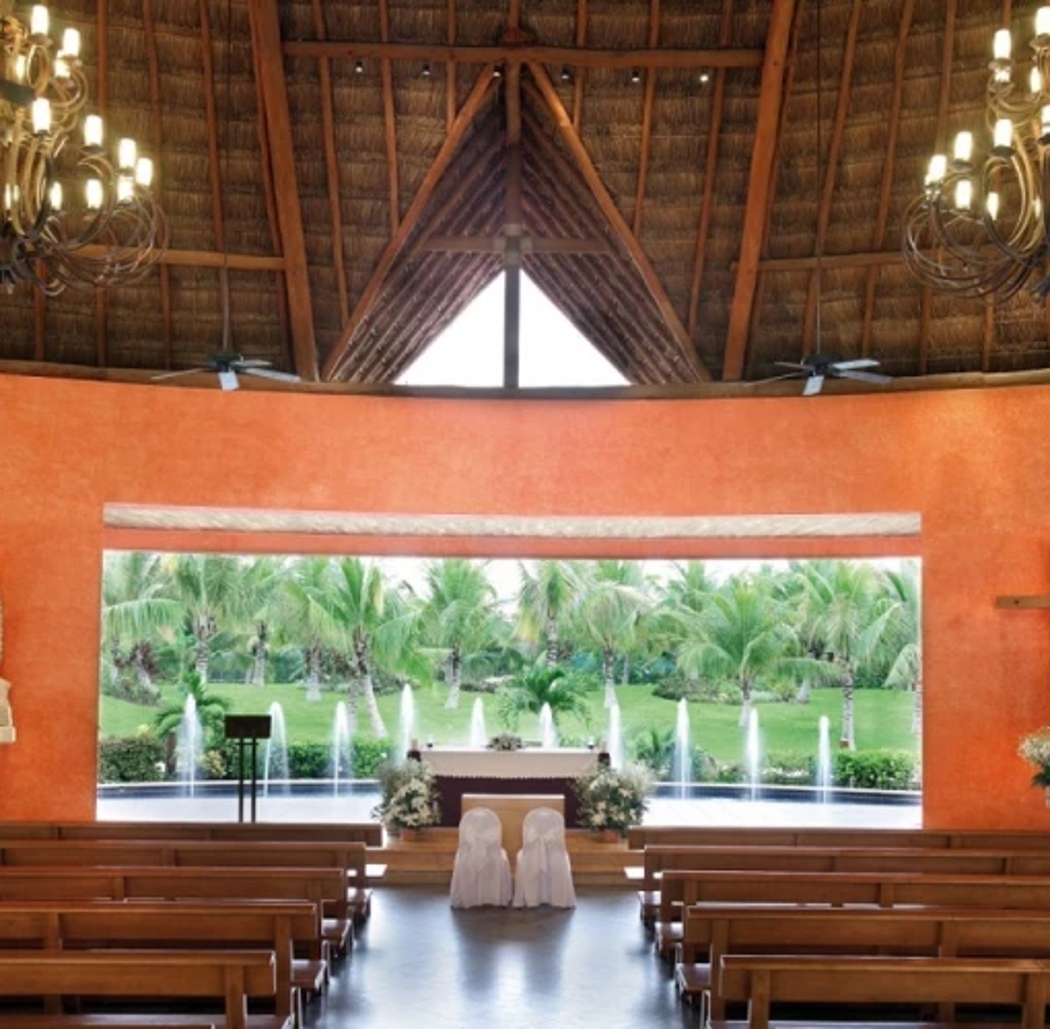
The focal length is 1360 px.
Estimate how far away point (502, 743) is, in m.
11.672
